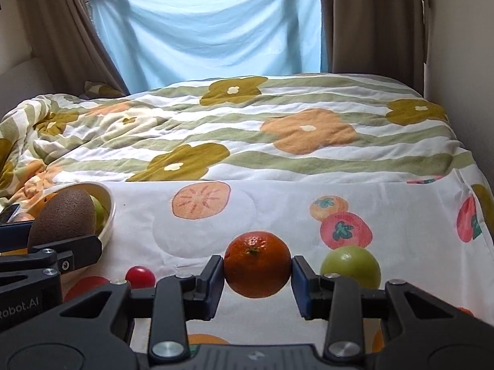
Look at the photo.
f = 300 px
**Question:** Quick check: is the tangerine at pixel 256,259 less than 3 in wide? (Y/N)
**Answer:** Y

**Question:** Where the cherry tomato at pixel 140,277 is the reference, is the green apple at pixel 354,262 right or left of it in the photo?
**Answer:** right

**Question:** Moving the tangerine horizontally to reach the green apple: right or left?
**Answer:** right

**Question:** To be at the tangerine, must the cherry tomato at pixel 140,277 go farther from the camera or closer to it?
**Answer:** closer

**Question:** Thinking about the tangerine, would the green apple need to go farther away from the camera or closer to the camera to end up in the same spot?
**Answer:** closer

